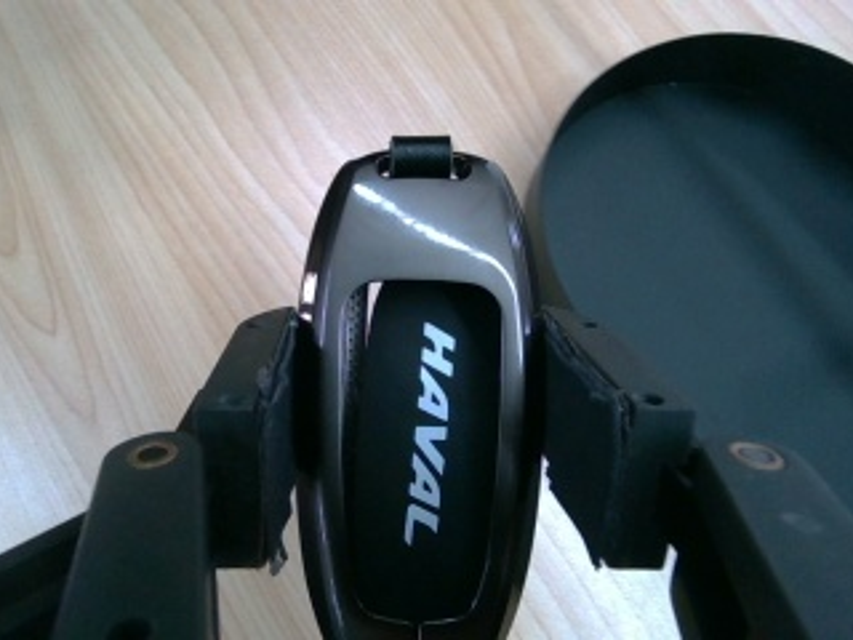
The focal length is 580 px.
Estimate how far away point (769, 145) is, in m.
0.243
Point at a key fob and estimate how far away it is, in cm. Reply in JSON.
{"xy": [419, 441], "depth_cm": 8.7}
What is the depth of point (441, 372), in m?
0.087
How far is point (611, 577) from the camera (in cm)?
20.2
